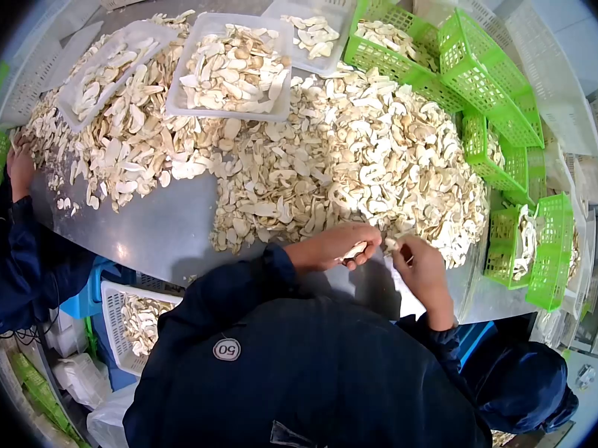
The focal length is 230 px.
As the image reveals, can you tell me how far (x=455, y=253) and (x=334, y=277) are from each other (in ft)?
1.02

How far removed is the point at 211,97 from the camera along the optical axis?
29.8 cm

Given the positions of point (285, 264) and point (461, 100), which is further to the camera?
point (461, 100)

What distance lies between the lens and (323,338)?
0.22 meters

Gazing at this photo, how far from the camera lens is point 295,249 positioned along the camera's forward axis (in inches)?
12.87

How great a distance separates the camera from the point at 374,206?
40.8 centimetres

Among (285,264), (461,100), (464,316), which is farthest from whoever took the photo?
(464,316)

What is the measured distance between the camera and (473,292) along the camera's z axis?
0.46 m

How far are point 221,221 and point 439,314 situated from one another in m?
0.39

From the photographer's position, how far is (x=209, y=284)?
1.010ft

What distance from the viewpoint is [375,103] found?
0.40m

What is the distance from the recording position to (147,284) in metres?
0.87

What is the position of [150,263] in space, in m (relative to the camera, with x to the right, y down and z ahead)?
(-0.284, 0.075, 0.367)

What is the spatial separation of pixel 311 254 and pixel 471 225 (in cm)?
41.0

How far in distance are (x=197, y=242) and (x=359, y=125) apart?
0.37 meters

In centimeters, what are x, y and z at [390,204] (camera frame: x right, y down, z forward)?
(17.3, -3.7, 41.0)

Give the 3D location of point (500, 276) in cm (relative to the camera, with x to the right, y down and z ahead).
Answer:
(51.6, 14.0, 40.6)

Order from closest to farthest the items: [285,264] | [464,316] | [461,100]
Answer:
[285,264]
[461,100]
[464,316]

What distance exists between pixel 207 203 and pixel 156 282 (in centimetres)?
83.5

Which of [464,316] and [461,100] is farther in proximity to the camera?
[464,316]

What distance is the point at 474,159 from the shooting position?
0.40 m

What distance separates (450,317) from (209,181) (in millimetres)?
465

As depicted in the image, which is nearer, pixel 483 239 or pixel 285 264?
pixel 285 264
